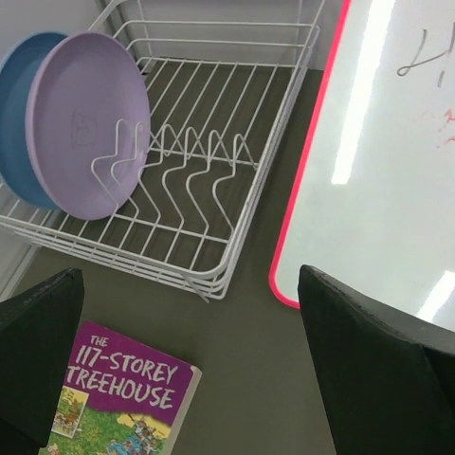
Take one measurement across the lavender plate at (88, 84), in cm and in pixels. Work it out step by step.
Actual span: about 19.1 cm
Edges: (87, 32), (87, 219)
Span in pixels = 219 - 32 = 187 px
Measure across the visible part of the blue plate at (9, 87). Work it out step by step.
Actual span: about 15.9 cm
Edges: (19, 196), (27, 38)
Span in pixels = sqrt((27 - 19)^2 + (196 - 38)^2) = 158 px
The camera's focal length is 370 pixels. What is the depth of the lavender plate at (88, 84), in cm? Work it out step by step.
Depth = focal length * actual span / span in pixels = 370 * 19.1 / 187 = 37.8 cm
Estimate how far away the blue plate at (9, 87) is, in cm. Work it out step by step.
Depth = focal length * actual span / span in pixels = 370 * 15.9 / 158 = 37.2 cm
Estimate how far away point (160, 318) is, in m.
0.389
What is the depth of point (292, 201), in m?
0.333
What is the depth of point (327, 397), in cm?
11.7
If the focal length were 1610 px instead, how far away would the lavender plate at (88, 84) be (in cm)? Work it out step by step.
Depth = focal length * actual span / span in pixels = 1610 * 19.1 / 187 = 164.4 cm
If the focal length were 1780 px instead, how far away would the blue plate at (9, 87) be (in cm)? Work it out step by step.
Depth = focal length * actual span / span in pixels = 1780 * 15.9 / 158 = 179.1 cm
